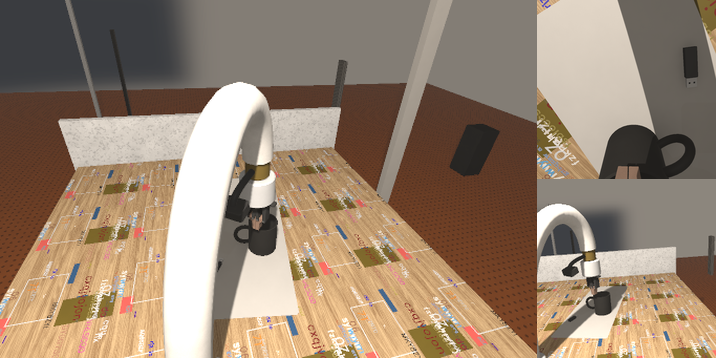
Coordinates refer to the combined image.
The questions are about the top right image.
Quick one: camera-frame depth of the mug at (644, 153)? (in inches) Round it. 7 in.
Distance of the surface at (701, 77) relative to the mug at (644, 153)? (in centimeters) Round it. 11 cm.
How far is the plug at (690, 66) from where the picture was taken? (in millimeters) 192 mm.
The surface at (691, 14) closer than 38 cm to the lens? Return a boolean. True
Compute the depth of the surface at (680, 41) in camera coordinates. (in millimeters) 195 mm.
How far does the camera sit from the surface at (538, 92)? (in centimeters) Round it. 22 cm.
